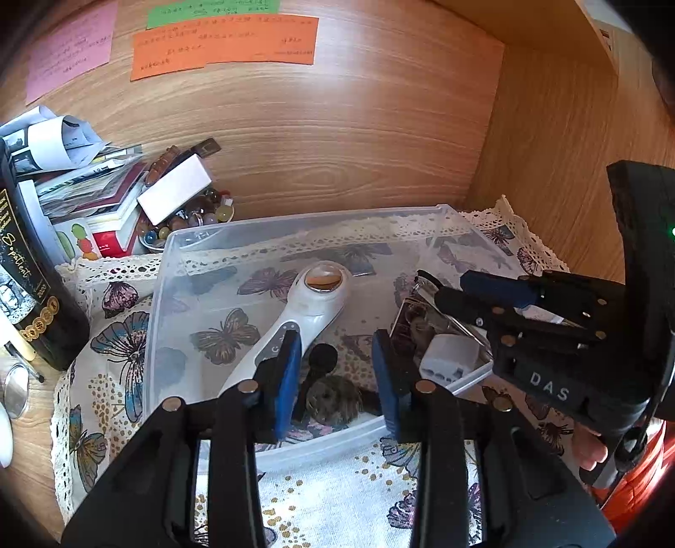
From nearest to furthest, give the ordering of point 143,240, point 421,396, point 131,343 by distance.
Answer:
1. point 421,396
2. point 131,343
3. point 143,240

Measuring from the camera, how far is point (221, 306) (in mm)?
208

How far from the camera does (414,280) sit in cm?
25.9

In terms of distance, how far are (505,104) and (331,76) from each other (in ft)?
0.972

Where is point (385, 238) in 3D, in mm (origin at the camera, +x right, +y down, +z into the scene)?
(58, -42, 312)

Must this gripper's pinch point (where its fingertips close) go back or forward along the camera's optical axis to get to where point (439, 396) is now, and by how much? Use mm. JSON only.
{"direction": "back", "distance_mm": 60}

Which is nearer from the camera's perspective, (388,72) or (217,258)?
(217,258)

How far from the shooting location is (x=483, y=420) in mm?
63

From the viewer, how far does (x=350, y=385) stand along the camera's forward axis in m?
0.157

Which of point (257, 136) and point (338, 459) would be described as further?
point (257, 136)

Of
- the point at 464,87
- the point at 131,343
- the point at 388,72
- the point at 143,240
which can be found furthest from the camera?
the point at 464,87

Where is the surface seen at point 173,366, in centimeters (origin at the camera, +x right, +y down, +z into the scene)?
(-12.0, 6.9, 15.4)

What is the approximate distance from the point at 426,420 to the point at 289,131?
307mm

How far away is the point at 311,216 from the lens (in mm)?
202

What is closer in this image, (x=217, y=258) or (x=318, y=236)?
(x=217, y=258)

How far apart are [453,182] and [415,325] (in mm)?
323

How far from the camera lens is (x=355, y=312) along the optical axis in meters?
0.222

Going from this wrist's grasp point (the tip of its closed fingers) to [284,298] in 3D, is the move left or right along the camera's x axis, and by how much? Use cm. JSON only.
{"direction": "left", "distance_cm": 4.6}

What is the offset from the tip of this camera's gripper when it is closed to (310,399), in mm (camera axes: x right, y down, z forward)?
(-17, 45, 17)

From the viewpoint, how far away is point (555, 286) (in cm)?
12.5

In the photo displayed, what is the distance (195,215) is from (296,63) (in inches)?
7.86

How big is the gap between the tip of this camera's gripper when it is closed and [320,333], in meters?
0.055

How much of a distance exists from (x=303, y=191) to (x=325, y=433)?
28.5 cm

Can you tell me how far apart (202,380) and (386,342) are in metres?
0.133

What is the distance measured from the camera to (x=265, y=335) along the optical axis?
17.1 centimetres

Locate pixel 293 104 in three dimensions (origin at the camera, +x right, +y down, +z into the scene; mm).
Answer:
(-51, -194, 251)

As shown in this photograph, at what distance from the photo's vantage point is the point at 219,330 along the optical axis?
0.619 feet
